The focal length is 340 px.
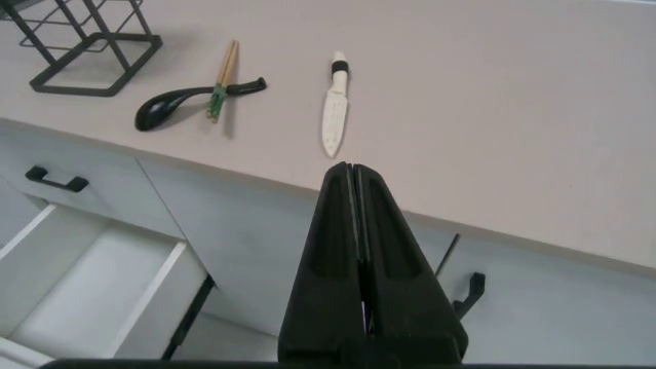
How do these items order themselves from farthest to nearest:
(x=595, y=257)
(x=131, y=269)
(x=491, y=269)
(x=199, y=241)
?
1. (x=131, y=269)
2. (x=199, y=241)
3. (x=491, y=269)
4. (x=595, y=257)

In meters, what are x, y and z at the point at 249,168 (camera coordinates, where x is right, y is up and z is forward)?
(-0.083, 0.017, 0.363)

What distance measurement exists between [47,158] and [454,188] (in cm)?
56.4

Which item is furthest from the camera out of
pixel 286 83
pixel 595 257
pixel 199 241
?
pixel 199 241

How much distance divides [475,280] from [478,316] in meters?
0.15

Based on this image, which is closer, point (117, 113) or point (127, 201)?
point (117, 113)

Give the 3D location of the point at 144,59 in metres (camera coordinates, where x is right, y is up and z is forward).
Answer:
(-0.270, 0.184, 0.494)

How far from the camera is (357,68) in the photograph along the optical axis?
19.82 inches

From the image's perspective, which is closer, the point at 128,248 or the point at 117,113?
the point at 117,113

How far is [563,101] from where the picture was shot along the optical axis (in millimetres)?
474

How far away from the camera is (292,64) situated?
0.51 meters

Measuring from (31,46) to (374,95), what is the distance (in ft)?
1.76

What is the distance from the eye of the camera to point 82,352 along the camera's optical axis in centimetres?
61.7

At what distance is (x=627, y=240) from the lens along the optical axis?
0.33 metres

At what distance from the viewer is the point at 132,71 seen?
1.549ft

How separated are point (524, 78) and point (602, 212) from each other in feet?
0.81

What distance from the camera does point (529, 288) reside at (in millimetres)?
415

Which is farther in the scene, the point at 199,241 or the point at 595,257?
the point at 199,241

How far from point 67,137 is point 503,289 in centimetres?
57.1

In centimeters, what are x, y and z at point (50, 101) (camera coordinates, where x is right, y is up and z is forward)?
(-35.6, 10.7, 43.1)

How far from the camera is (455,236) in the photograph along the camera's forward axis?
1.242 feet

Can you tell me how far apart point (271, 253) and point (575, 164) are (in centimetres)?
42.1

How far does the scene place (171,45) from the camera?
0.54 meters
